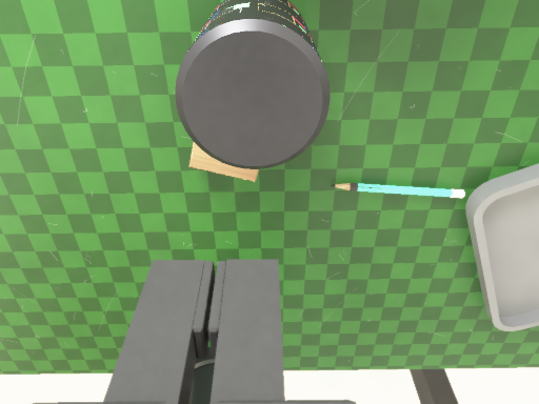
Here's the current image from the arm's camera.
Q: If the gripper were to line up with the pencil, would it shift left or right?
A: right
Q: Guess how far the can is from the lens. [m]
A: 0.181
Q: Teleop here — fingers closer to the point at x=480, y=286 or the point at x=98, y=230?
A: point at x=98, y=230
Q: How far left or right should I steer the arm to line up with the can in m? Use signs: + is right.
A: 0.007
